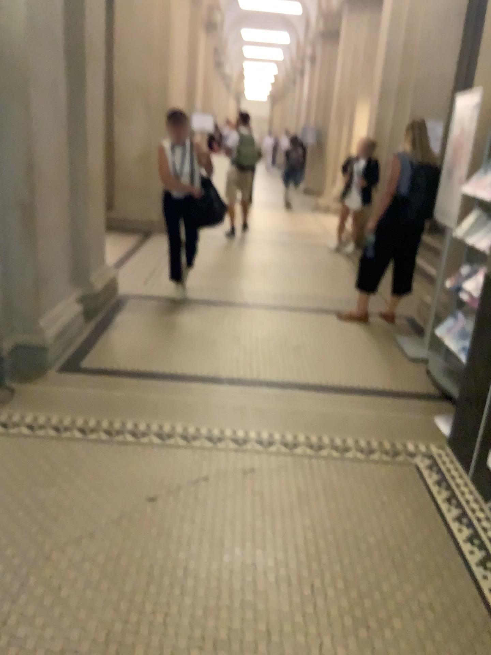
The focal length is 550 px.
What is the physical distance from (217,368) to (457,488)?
1643 mm

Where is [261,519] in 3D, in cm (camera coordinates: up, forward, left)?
(-79, 220, -6)

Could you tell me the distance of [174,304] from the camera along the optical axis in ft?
15.7

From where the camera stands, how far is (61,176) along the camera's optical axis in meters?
3.35

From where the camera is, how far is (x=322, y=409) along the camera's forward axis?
10.4ft

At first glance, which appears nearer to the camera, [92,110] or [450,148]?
[450,148]

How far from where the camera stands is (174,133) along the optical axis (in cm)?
471

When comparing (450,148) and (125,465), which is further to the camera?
(450,148)

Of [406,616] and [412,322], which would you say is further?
[412,322]

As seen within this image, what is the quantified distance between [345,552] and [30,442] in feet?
4.98

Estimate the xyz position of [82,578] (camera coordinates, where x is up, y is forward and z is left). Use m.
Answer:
(-0.86, 1.84, 0.54)

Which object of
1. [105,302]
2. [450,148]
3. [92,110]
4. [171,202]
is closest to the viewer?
[450,148]

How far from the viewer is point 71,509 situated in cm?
217

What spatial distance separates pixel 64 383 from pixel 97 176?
187 centimetres

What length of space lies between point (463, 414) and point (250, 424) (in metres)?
1.08

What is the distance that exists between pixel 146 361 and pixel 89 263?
1.13m

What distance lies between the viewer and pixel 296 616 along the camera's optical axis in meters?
1.78

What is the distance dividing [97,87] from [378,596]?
385 centimetres

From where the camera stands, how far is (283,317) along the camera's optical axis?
462cm

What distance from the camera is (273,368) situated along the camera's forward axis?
12.0 feet

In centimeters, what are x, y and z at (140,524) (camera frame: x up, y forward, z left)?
(-78, 212, 40)

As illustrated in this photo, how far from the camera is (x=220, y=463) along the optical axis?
257cm

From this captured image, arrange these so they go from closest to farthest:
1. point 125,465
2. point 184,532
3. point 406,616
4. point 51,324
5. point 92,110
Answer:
point 406,616, point 184,532, point 125,465, point 51,324, point 92,110
